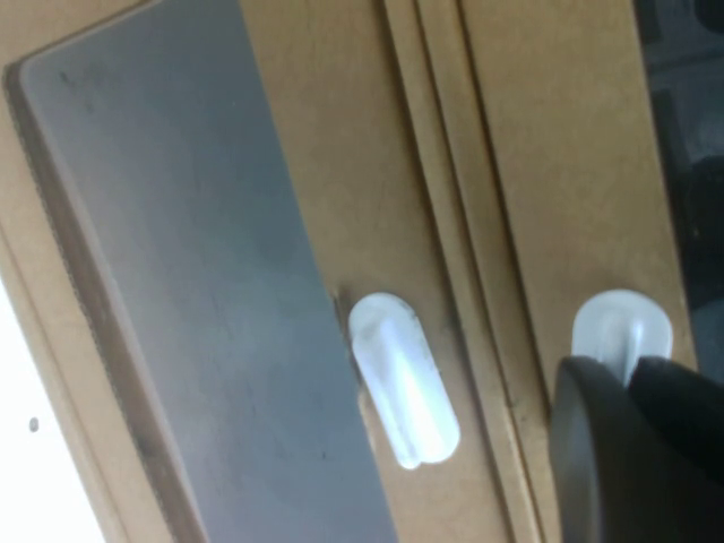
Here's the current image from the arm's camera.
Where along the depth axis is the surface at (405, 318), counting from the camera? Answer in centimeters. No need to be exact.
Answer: 13 cm, roughly.
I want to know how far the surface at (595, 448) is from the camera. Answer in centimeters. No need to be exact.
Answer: Its depth is about 9 cm.
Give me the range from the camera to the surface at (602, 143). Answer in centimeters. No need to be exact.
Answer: About 11 cm from the camera.
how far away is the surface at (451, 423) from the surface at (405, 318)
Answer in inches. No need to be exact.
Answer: My estimate is 1 in.
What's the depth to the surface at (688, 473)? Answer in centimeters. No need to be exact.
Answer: It's 8 cm away.
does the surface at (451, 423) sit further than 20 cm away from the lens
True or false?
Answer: False.
